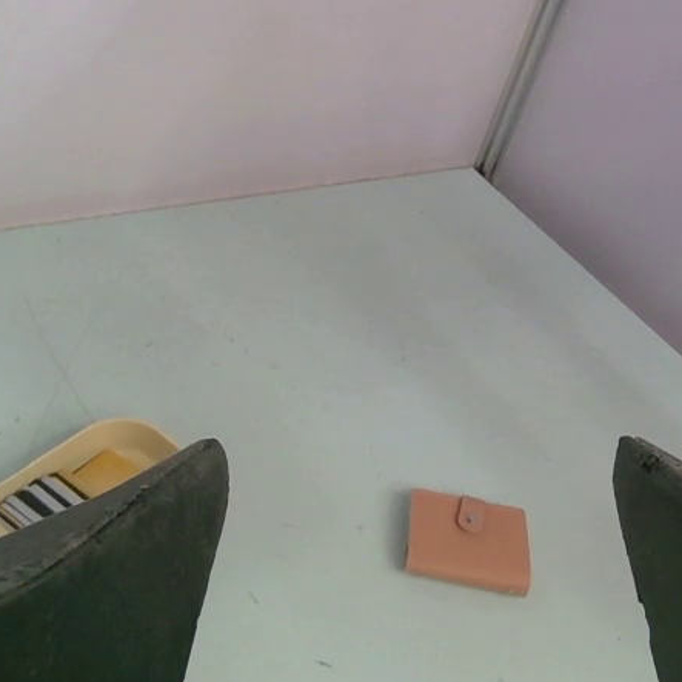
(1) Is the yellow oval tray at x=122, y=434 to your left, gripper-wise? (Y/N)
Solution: Y
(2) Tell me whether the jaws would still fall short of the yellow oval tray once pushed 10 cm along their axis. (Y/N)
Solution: Y
